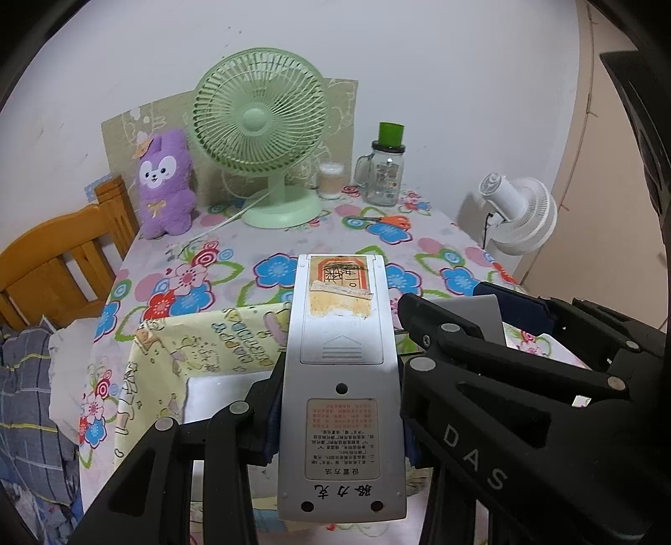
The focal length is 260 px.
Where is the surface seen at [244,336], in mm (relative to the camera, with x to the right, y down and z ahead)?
(-77, 36, 202)

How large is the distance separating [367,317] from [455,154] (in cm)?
78.2

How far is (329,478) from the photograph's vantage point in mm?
69

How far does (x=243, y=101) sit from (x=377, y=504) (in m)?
0.41

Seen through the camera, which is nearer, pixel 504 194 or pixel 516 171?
pixel 504 194

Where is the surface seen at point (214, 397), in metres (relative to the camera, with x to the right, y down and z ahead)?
(-0.123, 0.104, 0.222)

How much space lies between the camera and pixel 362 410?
3.29 inches

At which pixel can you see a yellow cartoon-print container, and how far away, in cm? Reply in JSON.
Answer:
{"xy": [201, 348], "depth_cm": 20.0}

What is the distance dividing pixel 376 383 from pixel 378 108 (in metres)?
0.64

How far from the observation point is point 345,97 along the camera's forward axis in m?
0.47

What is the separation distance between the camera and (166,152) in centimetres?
36.8

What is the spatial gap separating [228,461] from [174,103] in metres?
0.60

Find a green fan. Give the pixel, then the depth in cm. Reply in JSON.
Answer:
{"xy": [260, 126], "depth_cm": 28.9}

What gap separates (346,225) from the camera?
47.6cm

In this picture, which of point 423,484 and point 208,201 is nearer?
point 423,484

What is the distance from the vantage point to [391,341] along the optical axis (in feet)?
0.33

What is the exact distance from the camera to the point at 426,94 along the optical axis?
497 millimetres

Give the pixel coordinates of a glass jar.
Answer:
(384, 172)

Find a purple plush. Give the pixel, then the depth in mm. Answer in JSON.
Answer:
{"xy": [166, 185], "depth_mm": 380}

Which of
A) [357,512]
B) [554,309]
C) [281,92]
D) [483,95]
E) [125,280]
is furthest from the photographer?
[483,95]

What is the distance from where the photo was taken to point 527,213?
0.62m
